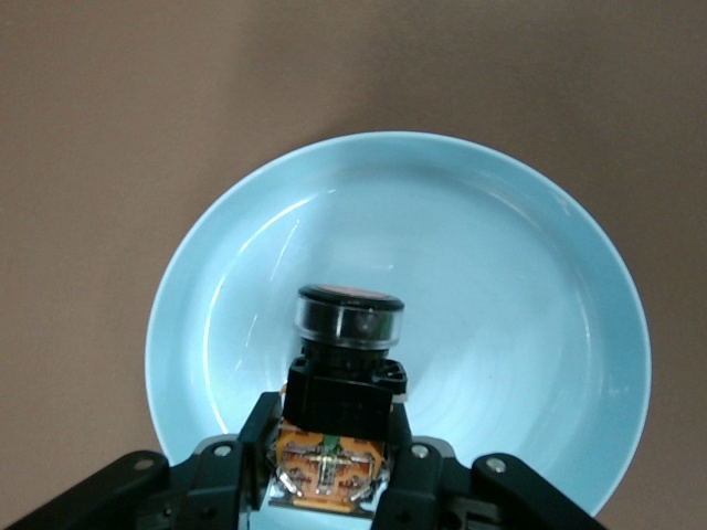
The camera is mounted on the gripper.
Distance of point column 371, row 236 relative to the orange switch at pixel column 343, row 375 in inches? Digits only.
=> 2.2
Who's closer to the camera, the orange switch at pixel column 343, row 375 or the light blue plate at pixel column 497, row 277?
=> orange switch
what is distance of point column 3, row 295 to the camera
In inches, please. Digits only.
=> 7.2
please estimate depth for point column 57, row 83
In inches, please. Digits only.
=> 6.4
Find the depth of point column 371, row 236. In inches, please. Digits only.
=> 6.3
